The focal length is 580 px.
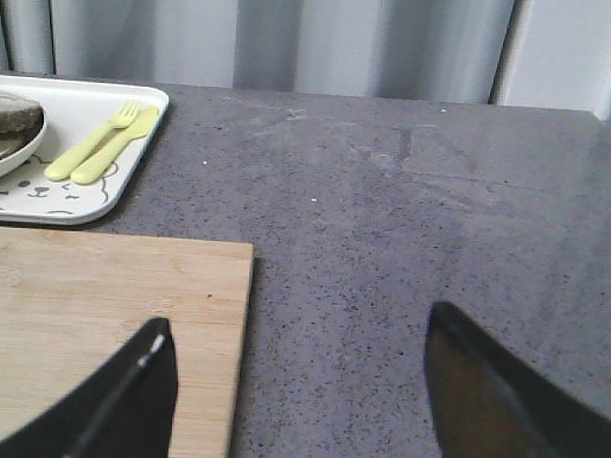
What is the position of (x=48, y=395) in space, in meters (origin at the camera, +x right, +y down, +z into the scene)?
(-0.136, 0.088, 0.314)

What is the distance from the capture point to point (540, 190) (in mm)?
564

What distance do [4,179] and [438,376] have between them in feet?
1.605

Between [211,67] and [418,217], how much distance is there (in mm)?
372

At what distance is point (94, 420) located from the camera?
0.078 metres

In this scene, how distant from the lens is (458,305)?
0.422 metres

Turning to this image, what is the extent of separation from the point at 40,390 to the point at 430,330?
271 mm

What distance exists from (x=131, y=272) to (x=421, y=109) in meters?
0.437

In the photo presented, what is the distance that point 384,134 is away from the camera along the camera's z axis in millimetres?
638

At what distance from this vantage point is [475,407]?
90 mm

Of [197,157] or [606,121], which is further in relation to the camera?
[606,121]

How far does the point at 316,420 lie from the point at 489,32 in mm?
546

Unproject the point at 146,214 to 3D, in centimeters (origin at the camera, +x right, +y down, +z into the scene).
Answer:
(-13.1, -1.2, 48.1)

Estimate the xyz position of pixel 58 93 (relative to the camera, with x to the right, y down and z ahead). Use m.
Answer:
(-0.278, -0.153, 0.648)

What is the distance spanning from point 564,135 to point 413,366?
1.376 feet

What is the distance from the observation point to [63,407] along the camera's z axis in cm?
8.2

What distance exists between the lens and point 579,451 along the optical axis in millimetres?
68

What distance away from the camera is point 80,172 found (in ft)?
1.666

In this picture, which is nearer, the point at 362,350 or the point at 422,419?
the point at 422,419

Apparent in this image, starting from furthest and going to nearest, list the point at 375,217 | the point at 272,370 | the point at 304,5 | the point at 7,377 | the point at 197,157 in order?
the point at 304,5 > the point at 197,157 > the point at 375,217 > the point at 272,370 > the point at 7,377

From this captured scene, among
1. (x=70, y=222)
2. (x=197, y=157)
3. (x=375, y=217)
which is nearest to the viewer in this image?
(x=70, y=222)

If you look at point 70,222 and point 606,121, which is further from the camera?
point 606,121

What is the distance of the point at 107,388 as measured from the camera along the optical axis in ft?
0.284
